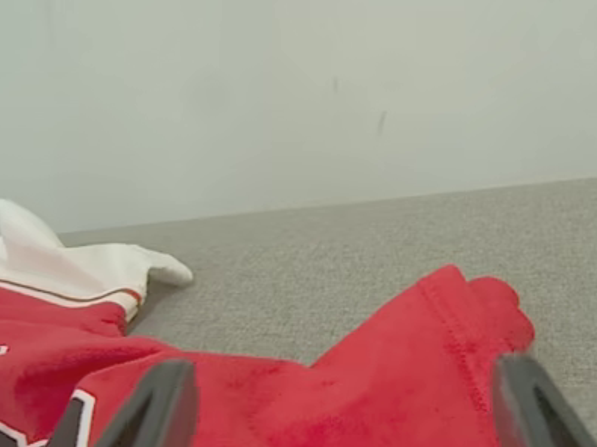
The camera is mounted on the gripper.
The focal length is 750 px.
is the spot at (507,154) more distant from the lens than the spot at (556,239)
True or false? true
What's the distance from my viewpoint to the spot at (576,249) in cm? 33.8 cm
Depth reading at the spot at (132,207) in cm? 73.4 cm
Of the spot at (478,328) and the spot at (525,6), which is a longer way from the camera? the spot at (525,6)
From where this photo was taken, how far away is the spot at (470,94) in cm? 61.3 cm
Q: distance between the spot at (132,207) and the spot at (556,239) in cm? 47.4 cm
I'm wondering how far the spot at (525,6) is from the spot at (576,249). In cm, please. 30.0 cm
If you measured straight from the spot at (478,328) to the spot at (507,154) with a ruler, what would you get in cm? 39.8 cm
